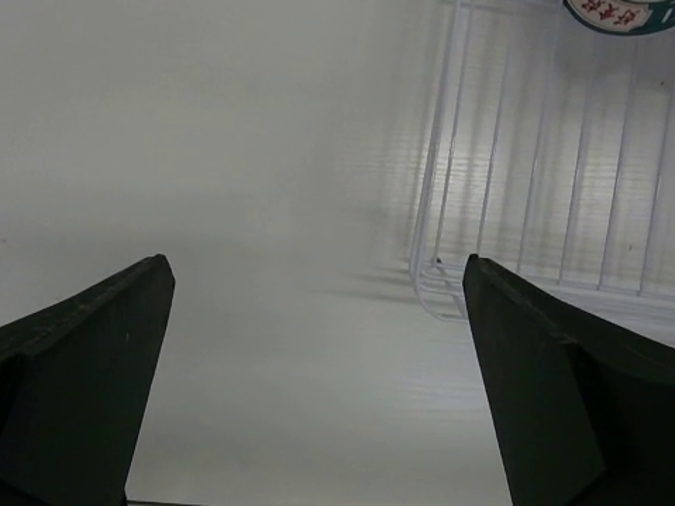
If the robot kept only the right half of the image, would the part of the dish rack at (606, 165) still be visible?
yes

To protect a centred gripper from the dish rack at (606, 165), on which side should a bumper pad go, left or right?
right

